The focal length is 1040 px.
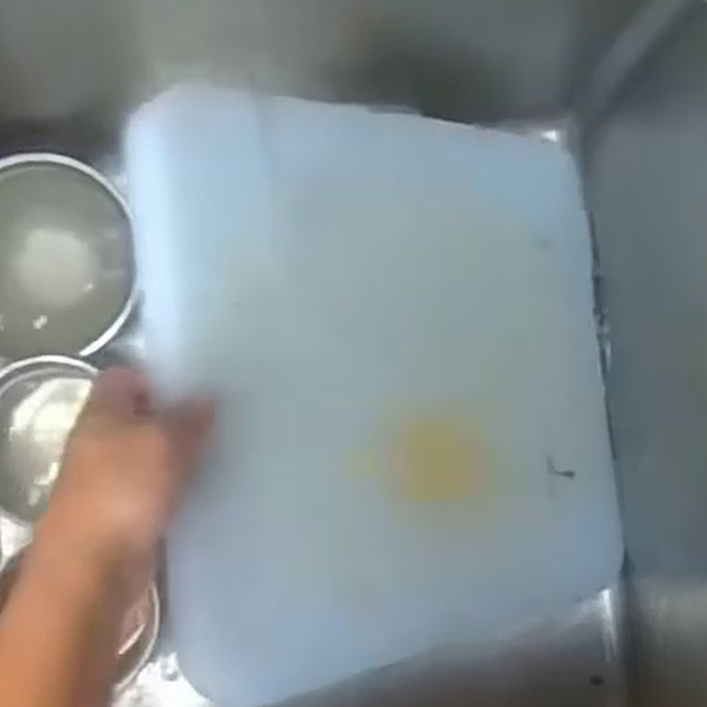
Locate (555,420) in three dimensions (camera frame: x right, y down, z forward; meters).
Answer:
(0.147, 0.049, 0.757)

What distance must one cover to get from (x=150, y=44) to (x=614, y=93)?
1.146 ft

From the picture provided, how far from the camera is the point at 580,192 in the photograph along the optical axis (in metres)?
0.79

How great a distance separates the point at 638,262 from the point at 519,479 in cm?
17.5

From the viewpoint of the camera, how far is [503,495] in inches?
28.57

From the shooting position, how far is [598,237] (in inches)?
31.47

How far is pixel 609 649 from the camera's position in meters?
0.80

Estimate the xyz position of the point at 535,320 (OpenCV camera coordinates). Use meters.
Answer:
(0.131, -0.023, 0.749)

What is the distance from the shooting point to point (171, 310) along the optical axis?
1.859ft

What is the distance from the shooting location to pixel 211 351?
0.58m

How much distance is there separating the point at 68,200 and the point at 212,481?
30.2 centimetres

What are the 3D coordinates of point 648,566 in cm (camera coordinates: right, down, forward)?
(21.5, 15.6, 75.7)

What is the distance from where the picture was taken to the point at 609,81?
72.6 cm

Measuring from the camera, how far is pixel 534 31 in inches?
29.56

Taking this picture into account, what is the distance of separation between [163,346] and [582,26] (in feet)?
1.32

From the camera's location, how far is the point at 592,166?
792mm
